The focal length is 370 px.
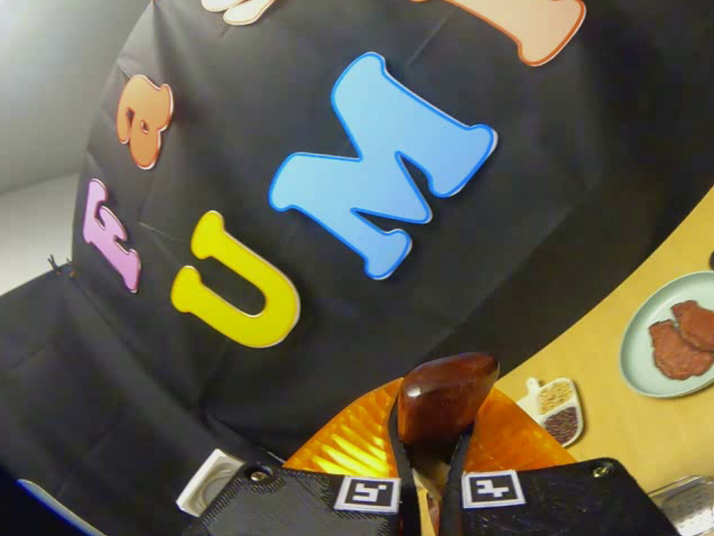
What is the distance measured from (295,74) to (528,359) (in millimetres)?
737

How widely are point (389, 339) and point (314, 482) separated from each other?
2.027 ft

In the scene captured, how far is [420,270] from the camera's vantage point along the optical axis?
60.4cm

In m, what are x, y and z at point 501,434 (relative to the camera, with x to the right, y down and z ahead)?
(0.041, 0.060, 0.094)

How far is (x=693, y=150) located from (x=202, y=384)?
1288 mm

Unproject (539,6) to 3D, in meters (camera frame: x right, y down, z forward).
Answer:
(0.257, -0.446, 0.352)

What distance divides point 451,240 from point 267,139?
1.274 feet

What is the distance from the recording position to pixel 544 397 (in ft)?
1.630

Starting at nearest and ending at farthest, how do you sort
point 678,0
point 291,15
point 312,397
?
point 678,0 → point 291,15 → point 312,397

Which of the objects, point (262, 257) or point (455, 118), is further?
point (262, 257)

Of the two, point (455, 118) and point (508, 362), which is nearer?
point (455, 118)

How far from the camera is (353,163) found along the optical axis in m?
0.572

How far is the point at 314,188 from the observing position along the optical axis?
61.2cm

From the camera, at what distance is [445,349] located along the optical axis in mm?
648

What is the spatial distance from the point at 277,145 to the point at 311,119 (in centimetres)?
8.4

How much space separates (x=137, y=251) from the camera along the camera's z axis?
2.714 ft

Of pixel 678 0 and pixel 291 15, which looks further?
pixel 291 15

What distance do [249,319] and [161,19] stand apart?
2.899 feet

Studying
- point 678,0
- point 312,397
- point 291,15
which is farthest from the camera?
point 312,397

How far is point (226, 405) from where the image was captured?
0.951 meters

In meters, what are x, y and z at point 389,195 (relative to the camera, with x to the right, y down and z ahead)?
(0.051, -0.133, 0.573)

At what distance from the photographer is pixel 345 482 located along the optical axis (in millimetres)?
73

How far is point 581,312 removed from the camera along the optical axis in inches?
21.05
